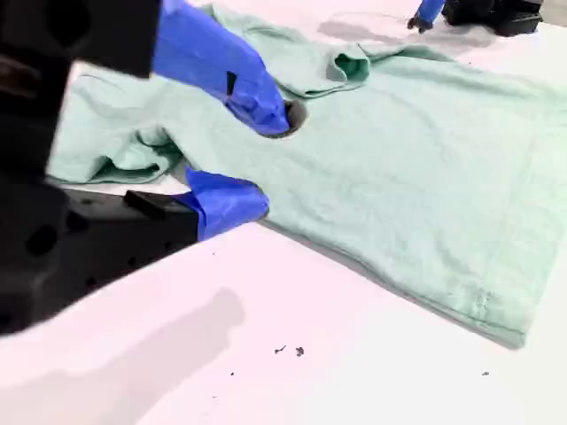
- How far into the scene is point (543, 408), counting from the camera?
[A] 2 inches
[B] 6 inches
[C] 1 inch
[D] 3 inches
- B
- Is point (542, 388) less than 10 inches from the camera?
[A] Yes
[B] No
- A
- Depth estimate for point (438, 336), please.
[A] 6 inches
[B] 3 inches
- A
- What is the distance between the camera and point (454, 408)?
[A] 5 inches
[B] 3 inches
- A
